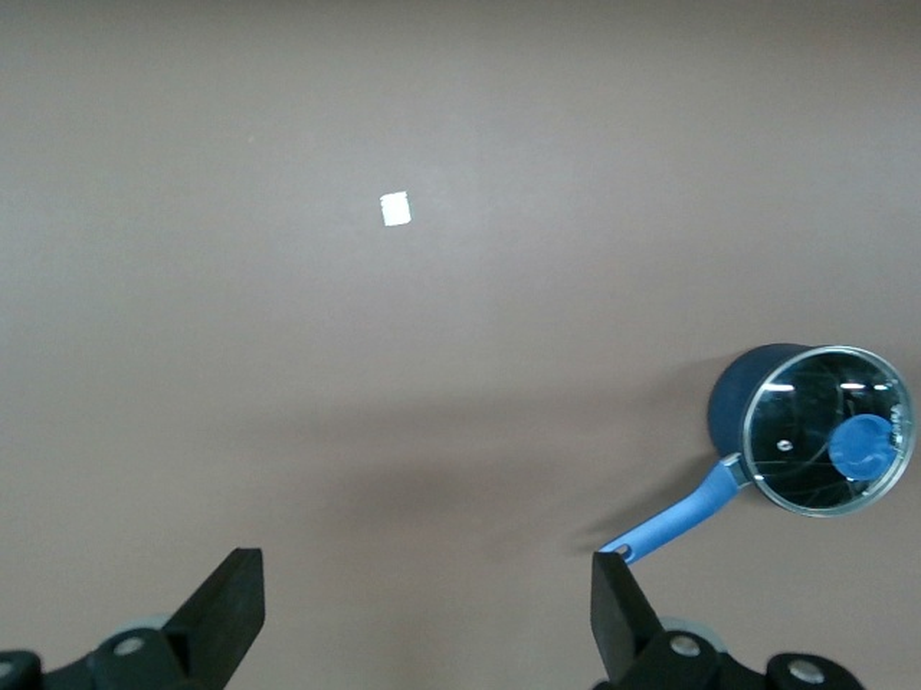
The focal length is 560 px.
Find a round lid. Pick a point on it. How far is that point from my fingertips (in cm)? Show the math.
Where the fingertips would meet: at (430, 561), depth ≈ 16.4 cm
Round lid: at (829, 420), depth ≈ 54.2 cm
Ahead = object depth - fingertip depth = 54.2 - 16.4 = 37.8 cm
Right of the fingertips ≈ 36.8 cm
Down from the fingertips ≈ 0.6 cm
Straight-line distance = √(ahead² + right² + down²) = √(37.8² + 36.8² + 0.6²) = 52.8 cm
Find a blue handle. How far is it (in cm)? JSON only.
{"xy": [717, 489], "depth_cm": 53.8}
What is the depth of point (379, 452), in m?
0.605
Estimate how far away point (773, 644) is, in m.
0.650
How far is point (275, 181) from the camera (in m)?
0.569
